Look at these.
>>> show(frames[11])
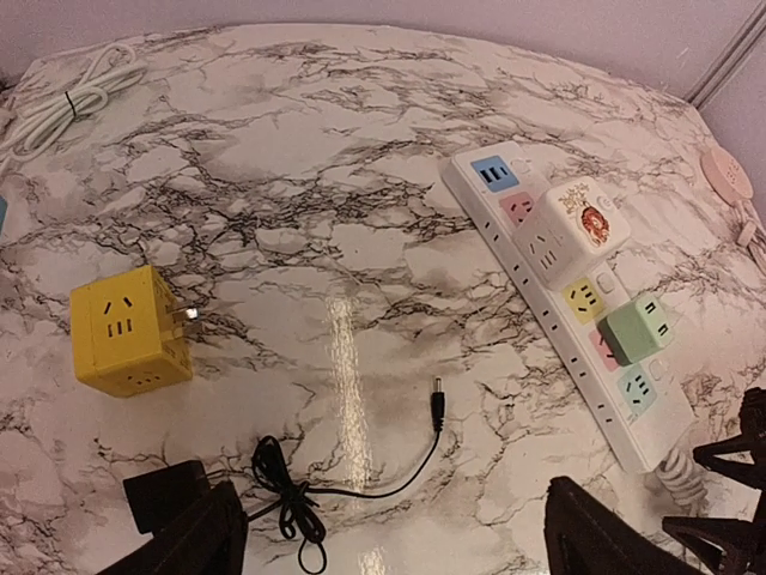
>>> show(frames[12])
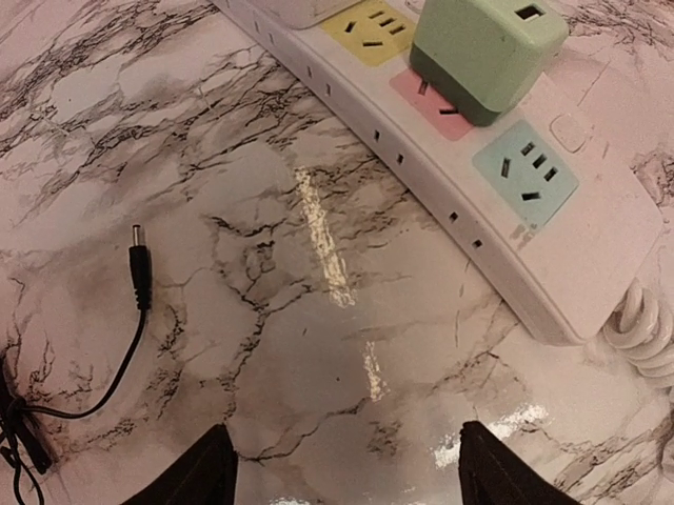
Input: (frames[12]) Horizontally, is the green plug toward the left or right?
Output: right
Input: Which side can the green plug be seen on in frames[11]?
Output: right
